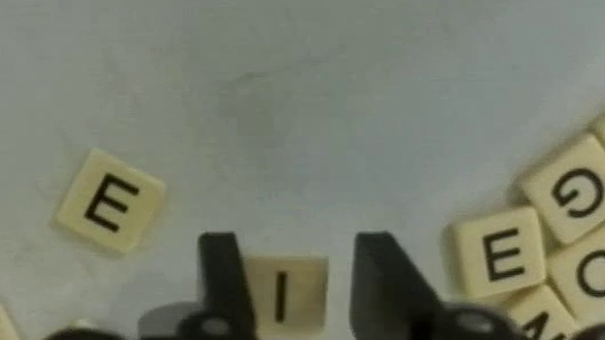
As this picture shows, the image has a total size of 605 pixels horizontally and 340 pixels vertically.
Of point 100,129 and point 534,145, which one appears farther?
point 534,145

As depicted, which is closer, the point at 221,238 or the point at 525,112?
the point at 221,238

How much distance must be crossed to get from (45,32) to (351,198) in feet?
0.248

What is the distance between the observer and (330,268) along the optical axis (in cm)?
19.3

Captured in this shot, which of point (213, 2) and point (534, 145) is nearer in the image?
point (213, 2)

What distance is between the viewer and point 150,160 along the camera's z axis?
18.0 cm

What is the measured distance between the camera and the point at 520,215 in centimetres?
19.6

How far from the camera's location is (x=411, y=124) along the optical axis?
189mm

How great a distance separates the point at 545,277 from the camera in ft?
0.664

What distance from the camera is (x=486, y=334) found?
131mm

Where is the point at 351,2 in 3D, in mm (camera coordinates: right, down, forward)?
(10, -35, 181)

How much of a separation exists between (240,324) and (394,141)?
0.074 meters

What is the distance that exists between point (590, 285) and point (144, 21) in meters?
0.116

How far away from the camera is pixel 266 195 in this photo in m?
0.186

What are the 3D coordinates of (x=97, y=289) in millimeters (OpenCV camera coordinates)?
(-46, 27, 183)

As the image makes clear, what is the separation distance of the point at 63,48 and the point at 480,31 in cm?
8.8

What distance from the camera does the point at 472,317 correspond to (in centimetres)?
13.5

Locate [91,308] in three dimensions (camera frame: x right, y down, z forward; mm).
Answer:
(-47, 31, 184)

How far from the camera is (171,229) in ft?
0.602

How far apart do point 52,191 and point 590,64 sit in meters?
0.119

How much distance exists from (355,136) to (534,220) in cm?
4.4
